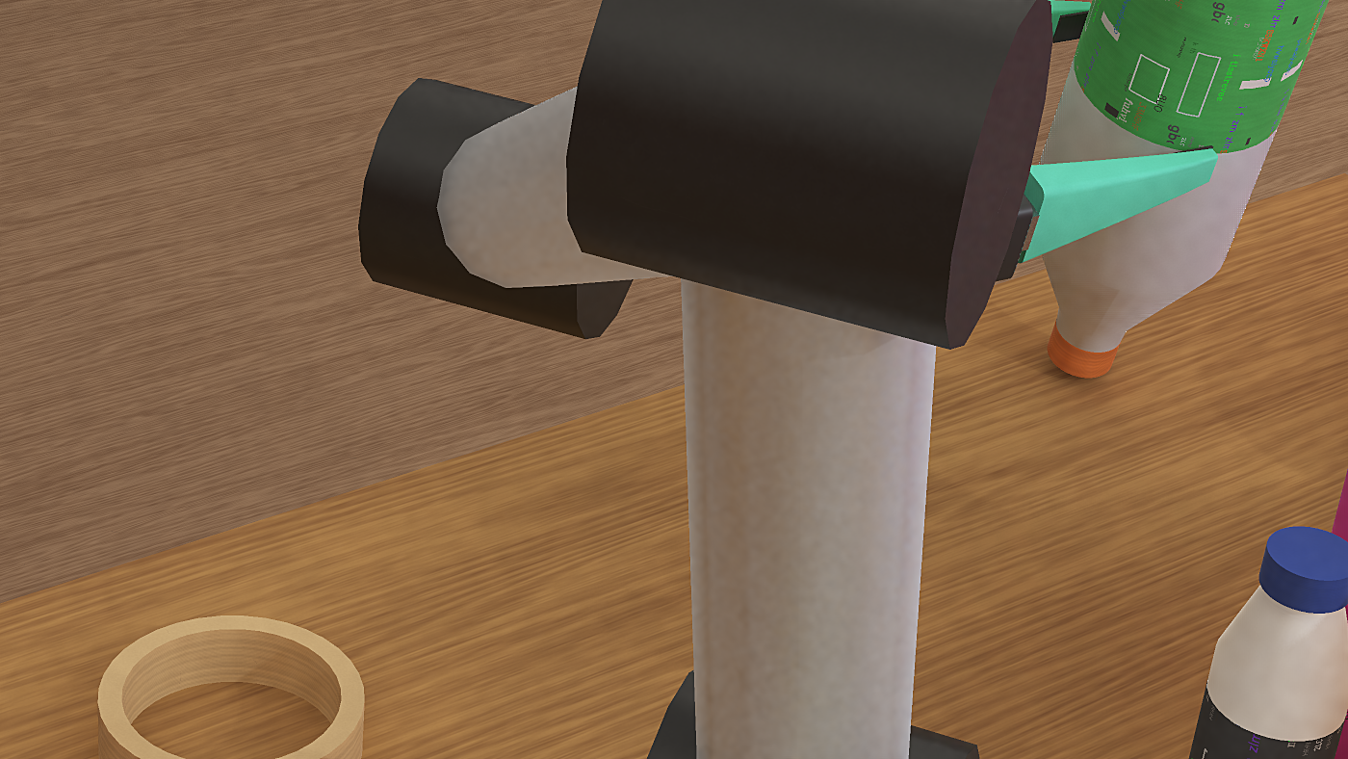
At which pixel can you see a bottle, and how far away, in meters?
(1159,108), 1.157 meters

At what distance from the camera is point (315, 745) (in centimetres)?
100.3

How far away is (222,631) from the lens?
41.49 inches

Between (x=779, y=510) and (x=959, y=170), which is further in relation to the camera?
(x=779, y=510)

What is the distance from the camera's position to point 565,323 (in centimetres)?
105.3

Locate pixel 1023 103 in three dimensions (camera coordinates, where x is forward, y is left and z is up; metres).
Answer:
(0.634, -0.076, 0.060)

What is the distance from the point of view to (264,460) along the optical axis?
2.361 m

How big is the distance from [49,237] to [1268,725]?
6.099 feet

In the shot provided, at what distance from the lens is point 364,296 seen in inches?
102.18

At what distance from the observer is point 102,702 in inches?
39.84

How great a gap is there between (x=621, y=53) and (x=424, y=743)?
19.11 inches

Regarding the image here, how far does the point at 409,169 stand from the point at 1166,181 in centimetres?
30.4

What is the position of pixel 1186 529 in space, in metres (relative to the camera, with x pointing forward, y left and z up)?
(1.210, -0.212, -0.062)

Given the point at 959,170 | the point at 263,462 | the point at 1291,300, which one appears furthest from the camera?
the point at 263,462

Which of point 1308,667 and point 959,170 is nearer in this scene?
point 959,170

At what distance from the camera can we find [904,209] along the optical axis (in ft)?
1.962

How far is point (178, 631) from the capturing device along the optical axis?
41.34 inches

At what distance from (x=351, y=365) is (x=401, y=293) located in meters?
0.131
